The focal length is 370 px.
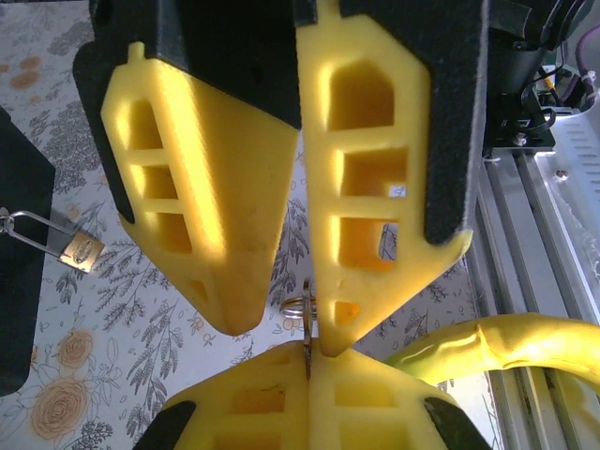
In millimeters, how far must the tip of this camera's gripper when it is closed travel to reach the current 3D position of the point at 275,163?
53

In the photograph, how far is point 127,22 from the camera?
0.069 m

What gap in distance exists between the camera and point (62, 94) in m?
0.469

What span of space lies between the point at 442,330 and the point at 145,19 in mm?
228

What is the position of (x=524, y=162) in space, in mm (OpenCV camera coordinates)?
(218, -62, 356)

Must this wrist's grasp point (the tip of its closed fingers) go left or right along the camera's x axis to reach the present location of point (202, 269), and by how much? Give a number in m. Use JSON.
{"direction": "left", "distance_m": 0.024}

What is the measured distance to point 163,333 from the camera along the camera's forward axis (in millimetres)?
289

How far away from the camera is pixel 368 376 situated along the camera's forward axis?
0.236 feet

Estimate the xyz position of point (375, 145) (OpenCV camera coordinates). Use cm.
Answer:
(1.1, -1.2, 5.5)

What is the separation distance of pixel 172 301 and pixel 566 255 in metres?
0.330

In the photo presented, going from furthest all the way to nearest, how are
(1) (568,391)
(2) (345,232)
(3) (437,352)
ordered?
(1) (568,391) > (3) (437,352) > (2) (345,232)

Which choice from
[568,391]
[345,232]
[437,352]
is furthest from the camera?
[568,391]

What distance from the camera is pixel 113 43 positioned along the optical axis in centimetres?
7.1

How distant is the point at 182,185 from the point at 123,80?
2.3 cm

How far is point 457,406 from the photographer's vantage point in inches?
2.43

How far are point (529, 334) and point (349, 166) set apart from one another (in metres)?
0.204

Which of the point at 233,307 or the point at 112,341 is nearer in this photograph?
the point at 233,307

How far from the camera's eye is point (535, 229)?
1.035 feet

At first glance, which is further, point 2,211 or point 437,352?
point 2,211

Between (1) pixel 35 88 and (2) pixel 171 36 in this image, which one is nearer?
(2) pixel 171 36

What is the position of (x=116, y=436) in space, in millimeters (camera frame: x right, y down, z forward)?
(-130, 146, 251)

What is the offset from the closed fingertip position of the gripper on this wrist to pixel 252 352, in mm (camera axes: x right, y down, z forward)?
(-40, 61, 183)

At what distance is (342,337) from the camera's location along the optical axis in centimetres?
7.2

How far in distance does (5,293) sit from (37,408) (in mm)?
88

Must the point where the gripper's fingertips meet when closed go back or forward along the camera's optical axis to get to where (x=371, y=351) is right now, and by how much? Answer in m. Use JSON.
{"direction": "forward", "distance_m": 0.176}

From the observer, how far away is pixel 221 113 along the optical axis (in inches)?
3.18

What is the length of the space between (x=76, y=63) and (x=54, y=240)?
1.084 ft
